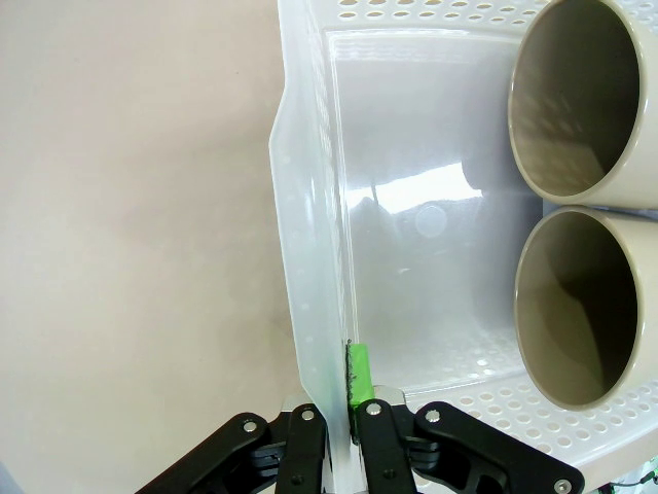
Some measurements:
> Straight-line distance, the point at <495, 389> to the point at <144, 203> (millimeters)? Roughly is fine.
216 mm.
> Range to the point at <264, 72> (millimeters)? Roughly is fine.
159 mm.
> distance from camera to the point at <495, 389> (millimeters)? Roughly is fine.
188 mm.
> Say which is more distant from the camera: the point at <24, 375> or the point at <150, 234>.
The point at <24, 375>.
